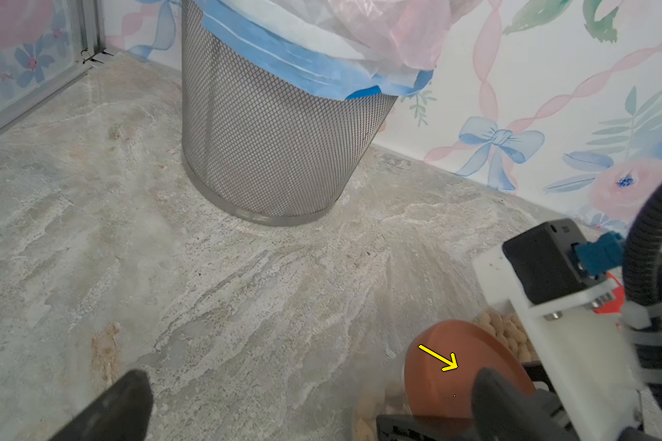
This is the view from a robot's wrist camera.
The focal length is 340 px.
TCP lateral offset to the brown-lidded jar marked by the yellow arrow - Right 0.09 meters.
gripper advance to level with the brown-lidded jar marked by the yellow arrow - 0.07 meters.
